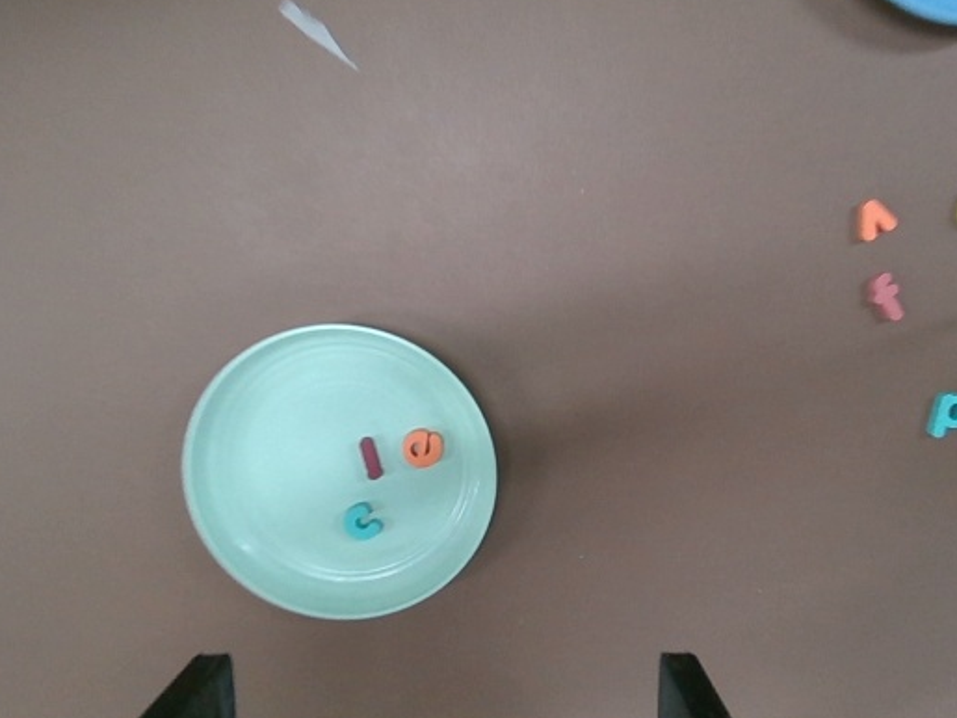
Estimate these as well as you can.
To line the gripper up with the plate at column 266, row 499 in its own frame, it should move 14.0 cm to the left and 3.2 cm down.
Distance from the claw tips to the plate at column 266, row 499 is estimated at 33.9 cm.
